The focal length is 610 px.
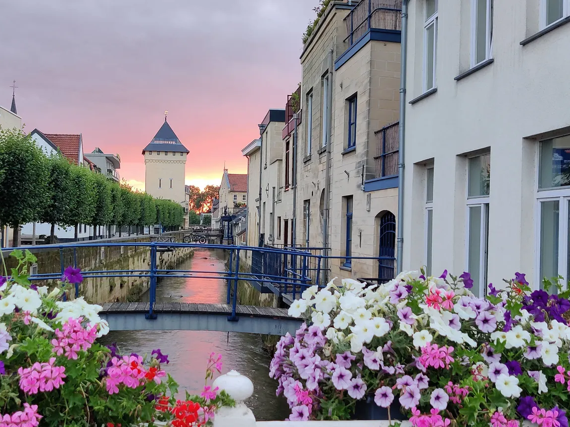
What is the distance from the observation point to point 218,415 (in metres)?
2.06

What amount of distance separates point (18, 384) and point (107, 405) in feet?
0.87

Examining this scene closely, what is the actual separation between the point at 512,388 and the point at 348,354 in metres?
0.54

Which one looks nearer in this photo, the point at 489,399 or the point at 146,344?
the point at 489,399

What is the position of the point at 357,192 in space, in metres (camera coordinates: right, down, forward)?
(1.33, -0.39, 11.58)

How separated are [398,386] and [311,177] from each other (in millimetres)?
13329

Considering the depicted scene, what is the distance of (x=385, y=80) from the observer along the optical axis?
35.9 ft

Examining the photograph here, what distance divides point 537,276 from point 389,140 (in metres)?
4.87

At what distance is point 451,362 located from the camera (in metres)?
2.15

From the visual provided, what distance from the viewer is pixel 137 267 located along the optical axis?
31555 millimetres

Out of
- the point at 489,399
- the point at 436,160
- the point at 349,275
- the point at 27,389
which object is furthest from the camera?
the point at 349,275

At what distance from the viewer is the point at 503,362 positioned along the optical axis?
92.1 inches

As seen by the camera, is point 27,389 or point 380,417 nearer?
point 27,389

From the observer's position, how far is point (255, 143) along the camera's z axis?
115 ft

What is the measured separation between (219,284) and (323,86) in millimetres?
21193

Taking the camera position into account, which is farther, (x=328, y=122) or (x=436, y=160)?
(x=328, y=122)

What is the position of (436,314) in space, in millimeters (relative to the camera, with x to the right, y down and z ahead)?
(536, 360, 2250)

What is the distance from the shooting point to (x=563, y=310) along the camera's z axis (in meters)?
2.51

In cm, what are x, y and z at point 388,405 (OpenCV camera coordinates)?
(35, 66, 214)

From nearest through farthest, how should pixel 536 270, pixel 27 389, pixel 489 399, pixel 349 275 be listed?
pixel 27 389
pixel 489 399
pixel 536 270
pixel 349 275

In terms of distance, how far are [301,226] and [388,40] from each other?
23.3ft

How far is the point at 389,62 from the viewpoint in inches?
429

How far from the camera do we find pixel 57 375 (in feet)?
5.42
